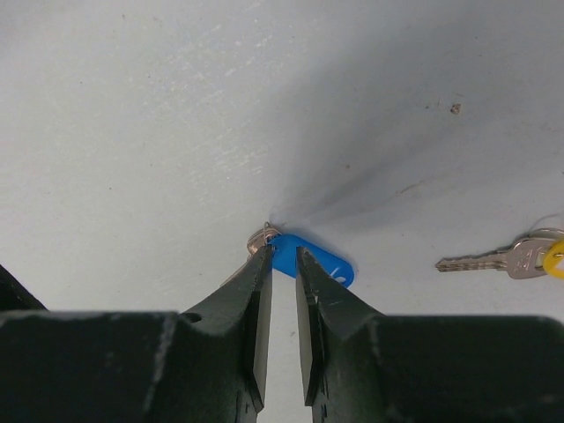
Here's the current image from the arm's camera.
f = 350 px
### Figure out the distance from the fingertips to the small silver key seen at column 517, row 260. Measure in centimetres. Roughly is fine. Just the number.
11

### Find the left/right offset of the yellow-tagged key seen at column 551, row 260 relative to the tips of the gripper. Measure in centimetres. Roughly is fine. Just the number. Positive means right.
12

